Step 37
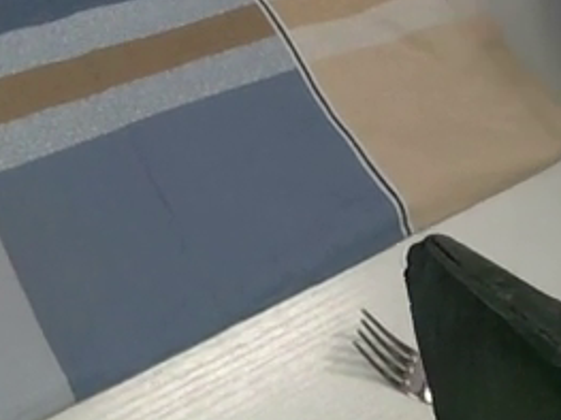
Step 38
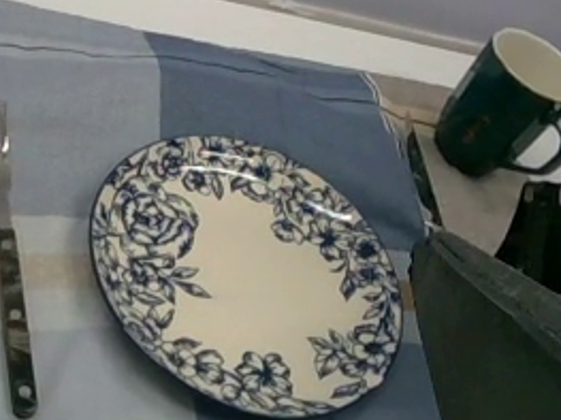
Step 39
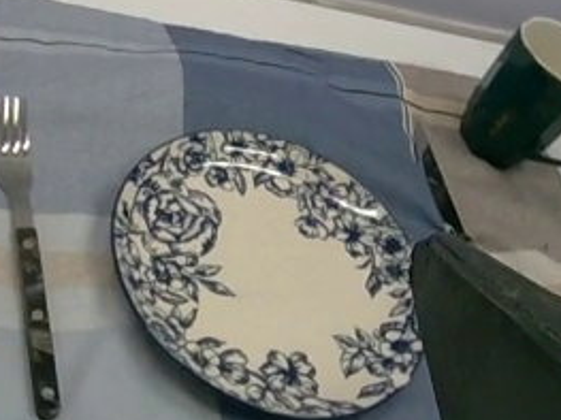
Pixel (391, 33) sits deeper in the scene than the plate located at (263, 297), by 10 inches.
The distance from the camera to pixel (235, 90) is 25 inches.
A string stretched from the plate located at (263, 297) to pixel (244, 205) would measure 3 inches.
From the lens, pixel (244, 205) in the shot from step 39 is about 22 inches away.
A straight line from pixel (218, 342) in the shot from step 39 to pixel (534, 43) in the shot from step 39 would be 15 inches long.
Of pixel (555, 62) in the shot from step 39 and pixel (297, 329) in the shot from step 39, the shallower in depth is pixel (297, 329) in the shot from step 39.
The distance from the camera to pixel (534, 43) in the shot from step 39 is 27 inches.
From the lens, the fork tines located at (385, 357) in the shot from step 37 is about 18 inches away.
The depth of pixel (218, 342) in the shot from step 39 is 19 inches.
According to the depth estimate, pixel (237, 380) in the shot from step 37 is 16 inches from the camera.
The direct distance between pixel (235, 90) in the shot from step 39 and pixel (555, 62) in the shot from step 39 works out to 10 inches.
